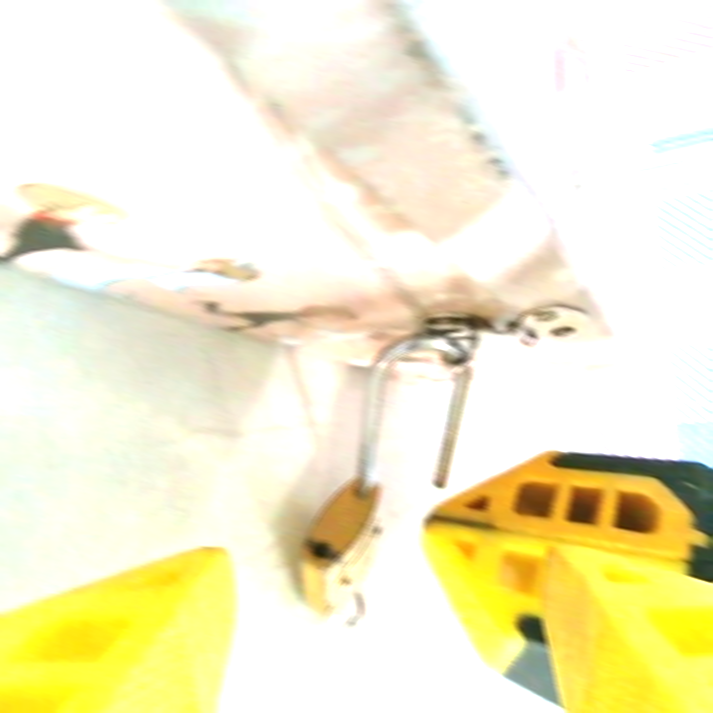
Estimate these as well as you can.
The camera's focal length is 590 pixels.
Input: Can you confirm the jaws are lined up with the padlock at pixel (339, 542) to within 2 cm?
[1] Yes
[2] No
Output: 2
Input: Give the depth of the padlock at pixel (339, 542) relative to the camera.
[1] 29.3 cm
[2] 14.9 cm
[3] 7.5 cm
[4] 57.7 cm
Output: 2
